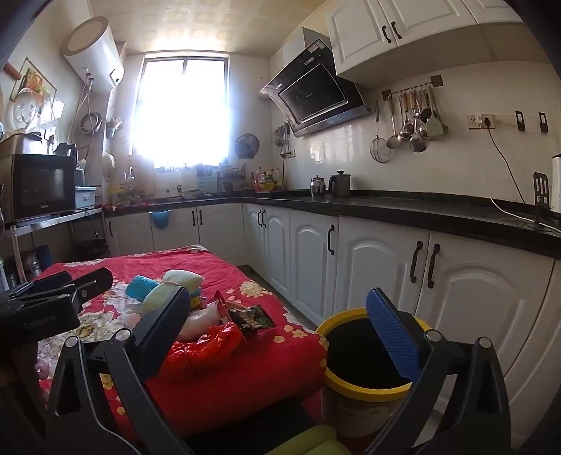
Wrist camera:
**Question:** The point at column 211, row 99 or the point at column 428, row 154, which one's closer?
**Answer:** point at column 428, row 154

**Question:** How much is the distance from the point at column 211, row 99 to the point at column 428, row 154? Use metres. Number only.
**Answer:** 2.35

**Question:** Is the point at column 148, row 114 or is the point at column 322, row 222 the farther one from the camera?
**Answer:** point at column 148, row 114

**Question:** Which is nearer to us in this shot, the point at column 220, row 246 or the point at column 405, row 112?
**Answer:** point at column 405, row 112

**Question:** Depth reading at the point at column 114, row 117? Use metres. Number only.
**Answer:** 1.60

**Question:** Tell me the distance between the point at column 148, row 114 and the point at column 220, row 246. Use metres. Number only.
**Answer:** 1.75

